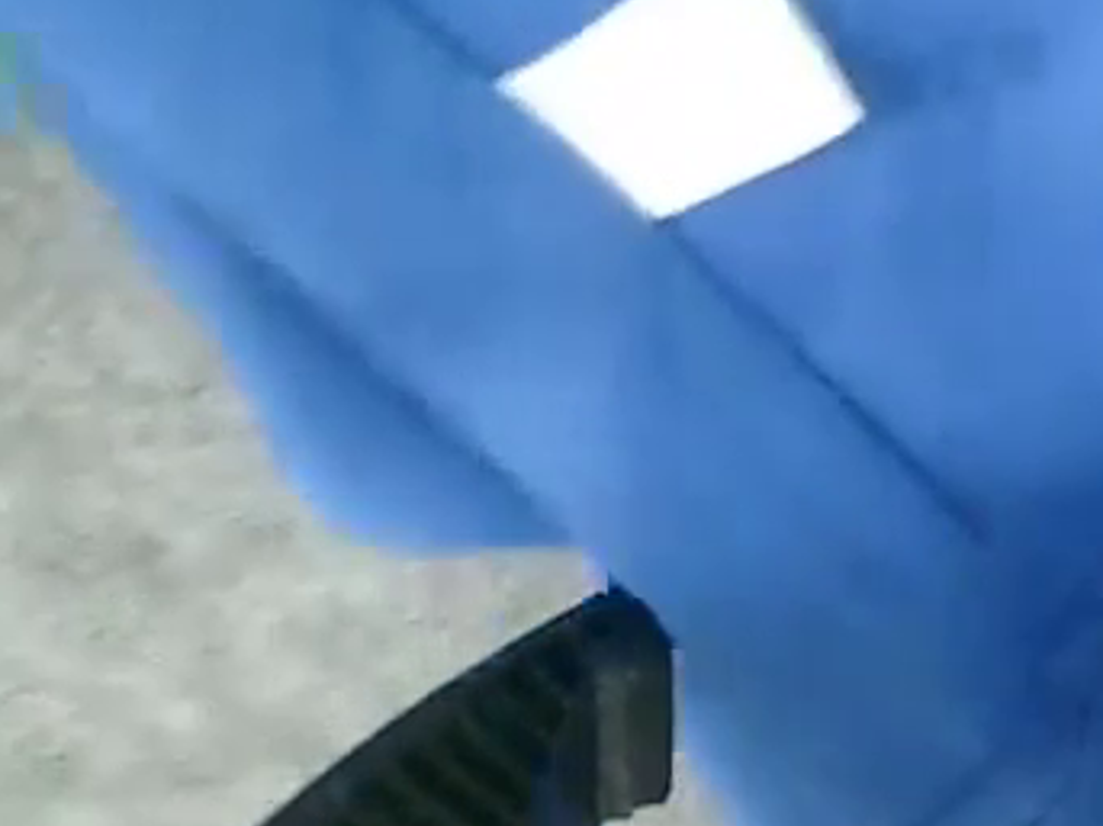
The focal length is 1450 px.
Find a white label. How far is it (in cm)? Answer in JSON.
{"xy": [683, 81], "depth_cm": 13.2}
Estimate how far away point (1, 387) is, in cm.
15.6
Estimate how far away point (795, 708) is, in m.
0.151
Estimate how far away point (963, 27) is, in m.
0.128
